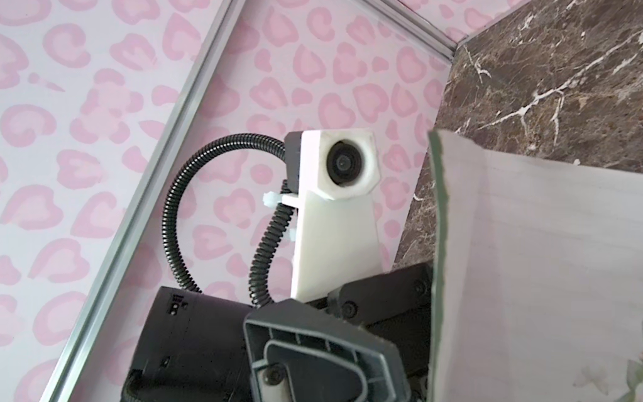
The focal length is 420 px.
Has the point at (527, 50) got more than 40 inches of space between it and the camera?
No

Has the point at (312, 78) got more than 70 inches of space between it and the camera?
No

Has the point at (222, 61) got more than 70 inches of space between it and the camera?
No

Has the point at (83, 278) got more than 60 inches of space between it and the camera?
No

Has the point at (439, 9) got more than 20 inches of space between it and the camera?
Yes

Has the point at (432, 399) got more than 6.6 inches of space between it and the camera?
No

